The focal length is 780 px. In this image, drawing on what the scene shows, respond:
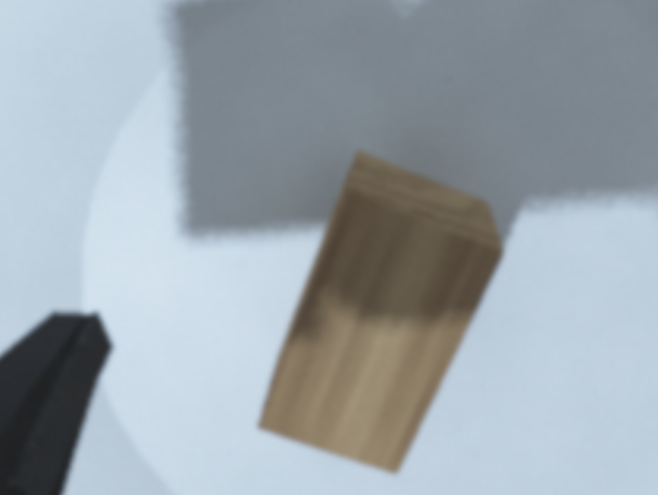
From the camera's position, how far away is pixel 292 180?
0.129 metres

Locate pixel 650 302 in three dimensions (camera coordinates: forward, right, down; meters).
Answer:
(0.131, 0.057, 0.010)

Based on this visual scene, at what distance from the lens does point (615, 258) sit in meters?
0.128

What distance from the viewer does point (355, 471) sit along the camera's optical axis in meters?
0.149

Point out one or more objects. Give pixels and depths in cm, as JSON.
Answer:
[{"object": "plate", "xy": [480, 23], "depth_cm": 11.7}, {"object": "block", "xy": [380, 314], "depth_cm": 11.1}]

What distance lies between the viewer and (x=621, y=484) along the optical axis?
14.6 centimetres

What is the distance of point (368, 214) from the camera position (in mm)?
105

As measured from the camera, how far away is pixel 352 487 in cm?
15.0

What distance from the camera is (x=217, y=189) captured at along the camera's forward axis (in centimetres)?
13.1

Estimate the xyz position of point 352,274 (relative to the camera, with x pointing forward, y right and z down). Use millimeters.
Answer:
(109, 3, 4)

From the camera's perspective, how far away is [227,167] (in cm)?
12.9
